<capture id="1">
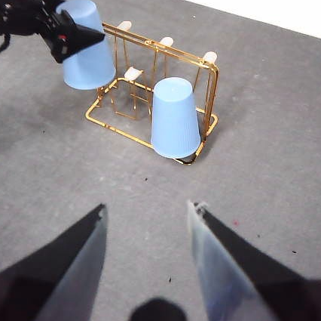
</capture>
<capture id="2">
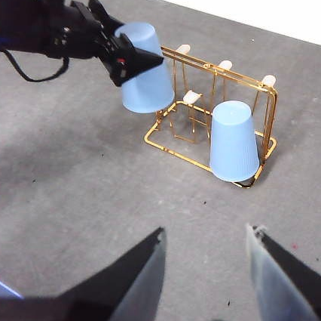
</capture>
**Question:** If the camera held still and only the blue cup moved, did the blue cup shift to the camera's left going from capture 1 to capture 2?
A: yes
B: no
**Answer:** B: no

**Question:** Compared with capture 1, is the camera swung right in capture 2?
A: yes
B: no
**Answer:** B: no

